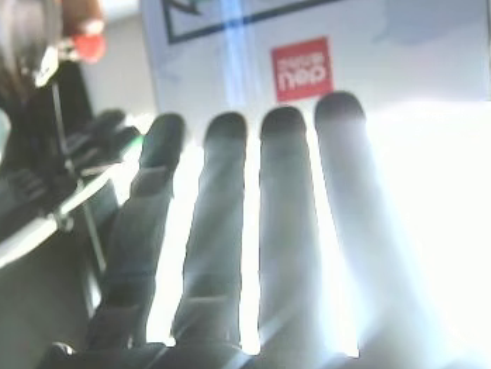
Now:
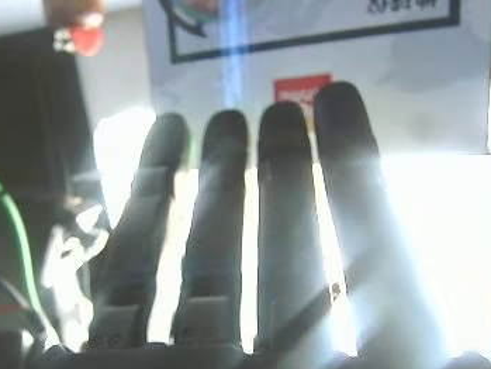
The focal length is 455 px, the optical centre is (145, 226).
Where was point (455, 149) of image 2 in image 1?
[460, 99]
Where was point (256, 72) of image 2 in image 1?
[253, 43]
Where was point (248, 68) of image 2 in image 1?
[244, 40]
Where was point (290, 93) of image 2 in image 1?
[288, 61]
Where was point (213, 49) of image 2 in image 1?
[208, 26]
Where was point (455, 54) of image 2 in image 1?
[449, 2]
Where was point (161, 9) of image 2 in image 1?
out of view
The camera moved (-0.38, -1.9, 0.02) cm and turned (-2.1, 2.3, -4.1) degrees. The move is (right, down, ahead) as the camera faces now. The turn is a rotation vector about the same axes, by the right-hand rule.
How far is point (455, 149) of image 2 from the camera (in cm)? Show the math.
Same point in image 1: (460, 99)
Lens distortion: small
With the camera's turn undone = (460, 99) rotated by (2.1, -2.3, 4.1) degrees = (445, 106)
Shift in y = 106 − 149 = -43 px
Pixels from centre = 106 − 226 = -120 px
Depth = (focal length × move down − pixels from centre × move ahead) / shift = (455 × (-1.9) − (-120) × 0.02) / (-43) = (-864.5 − (-2.4)) / (-43) = -862.1 / (-43) = 20.0 cm
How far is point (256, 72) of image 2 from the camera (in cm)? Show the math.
Same point in image 1: (253, 43)
Lens distortion: small
With the camera's turn undone = (253, 43) rotated by (2.1, -2.3, 4.1) degrees = (249, 33)
Shift in y = 33 − 72 = -39 px
Pixels from centre = 33 − 226 = -193 px
Depth = (focal length × move down − pixels from centre × move ahead) / shift = (455 × (-1.9) − (-193) × 0.02) / (-39) = (-864.5 − (-3.86)) / (-39) = -860.64 / (-39) = 22.1 cm
